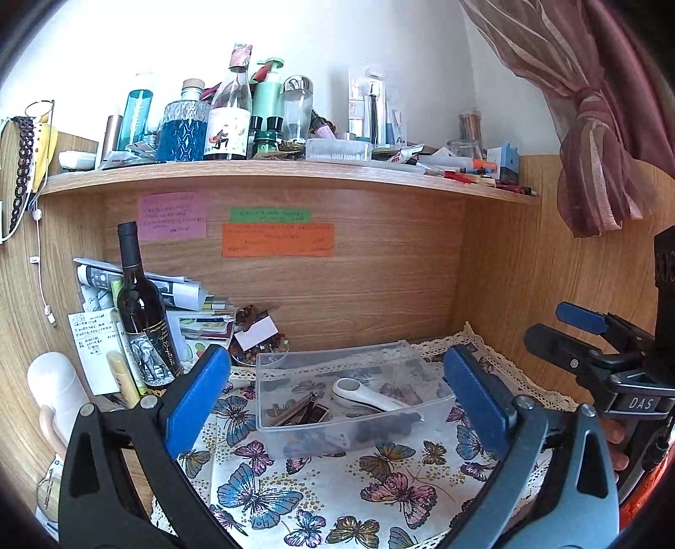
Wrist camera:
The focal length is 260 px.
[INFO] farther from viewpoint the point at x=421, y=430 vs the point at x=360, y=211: The point at x=360, y=211
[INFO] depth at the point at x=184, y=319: 340 mm
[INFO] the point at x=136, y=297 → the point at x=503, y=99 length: 783 mm
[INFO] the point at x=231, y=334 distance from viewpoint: 390 mm
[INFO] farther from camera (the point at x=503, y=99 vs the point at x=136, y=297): The point at x=503, y=99
